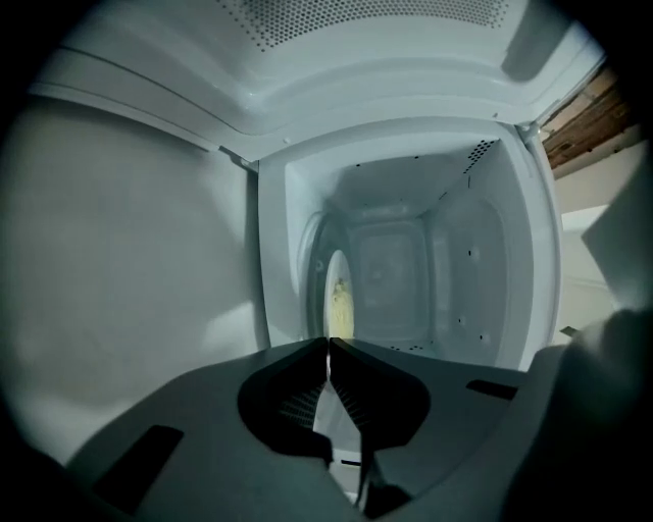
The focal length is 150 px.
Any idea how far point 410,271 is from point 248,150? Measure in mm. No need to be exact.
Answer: 340
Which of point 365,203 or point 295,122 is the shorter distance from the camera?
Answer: point 295,122
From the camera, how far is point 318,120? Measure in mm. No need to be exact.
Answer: 78
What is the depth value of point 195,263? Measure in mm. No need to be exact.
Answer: 70
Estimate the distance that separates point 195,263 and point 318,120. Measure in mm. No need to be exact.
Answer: 115
